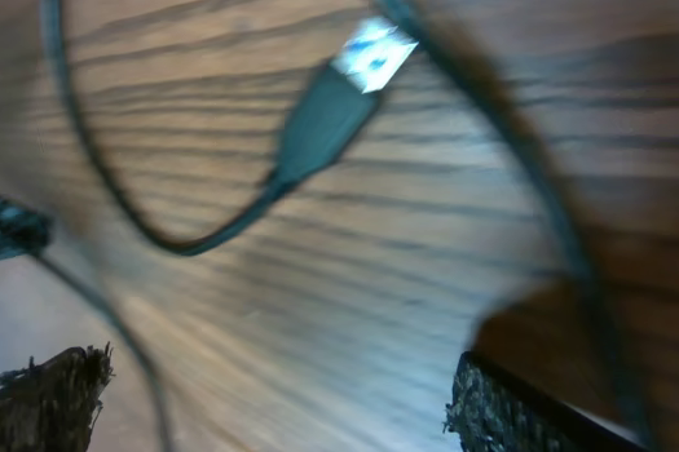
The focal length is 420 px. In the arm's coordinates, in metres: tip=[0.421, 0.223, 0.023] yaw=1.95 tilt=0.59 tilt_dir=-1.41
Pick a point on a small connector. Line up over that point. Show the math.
Small connector: pixel (378, 49)
Spot straight below the gripper: (338, 315)
Gap right in the image ~ 0.006 m
Gap up in the image ~ 0.070 m
Image right, in the arm's axes = (cos(yaw), sin(yaw)) = (cos(1.95), sin(1.95)) = (-0.370, 0.929)
Image up, in the arm's axes = (-sin(yaw), cos(yaw)) = (-0.929, -0.370)
Move = gap right * image right + gap up * image up = 0.006 * (-0.370, 0.929) + 0.070 * (-0.929, -0.370) = (-0.067, -0.020) m
Target = tip + move = (0.421, 0.223) + (-0.067, -0.020) = (0.354, 0.203) m
Distance to move = sqrt((-0.067)**2 + (-0.020)**2) = 0.070 m
Lined up already (within 0.02 m)? 0.070 >= 0.02, so no
